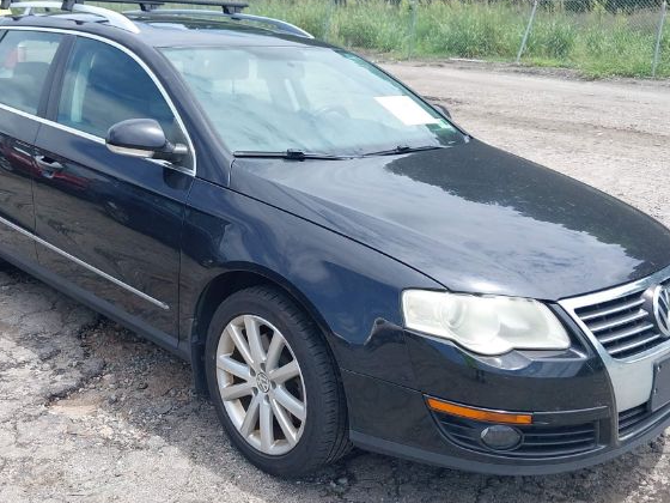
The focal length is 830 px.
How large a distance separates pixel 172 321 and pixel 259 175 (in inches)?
29.1

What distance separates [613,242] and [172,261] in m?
1.70

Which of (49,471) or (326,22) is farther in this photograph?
(326,22)

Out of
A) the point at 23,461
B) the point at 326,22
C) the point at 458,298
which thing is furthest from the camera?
the point at 326,22

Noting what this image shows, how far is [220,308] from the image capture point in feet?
10.5

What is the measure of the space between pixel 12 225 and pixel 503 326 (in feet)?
9.37

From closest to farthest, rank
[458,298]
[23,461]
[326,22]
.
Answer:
[458,298] → [23,461] → [326,22]

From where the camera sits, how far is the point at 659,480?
322cm

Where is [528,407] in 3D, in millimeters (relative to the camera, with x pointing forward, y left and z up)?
(2678, -603, -489)

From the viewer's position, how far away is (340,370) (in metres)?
2.83

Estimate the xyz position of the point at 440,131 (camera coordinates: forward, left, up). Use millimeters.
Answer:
(4222, -529, 604)

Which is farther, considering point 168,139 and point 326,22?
point 326,22

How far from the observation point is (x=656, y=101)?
13.1 meters

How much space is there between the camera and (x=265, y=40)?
4275 millimetres

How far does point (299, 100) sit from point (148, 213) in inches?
36.5

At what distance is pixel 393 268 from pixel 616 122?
921 centimetres

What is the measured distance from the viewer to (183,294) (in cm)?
334

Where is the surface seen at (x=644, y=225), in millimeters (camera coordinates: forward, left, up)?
(3463, -1244, 105)

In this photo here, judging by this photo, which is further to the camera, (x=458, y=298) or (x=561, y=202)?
(x=561, y=202)

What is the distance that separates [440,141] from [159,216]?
1.46m

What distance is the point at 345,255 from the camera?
2.83 meters

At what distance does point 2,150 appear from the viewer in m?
4.33

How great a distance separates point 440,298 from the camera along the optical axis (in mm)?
2692
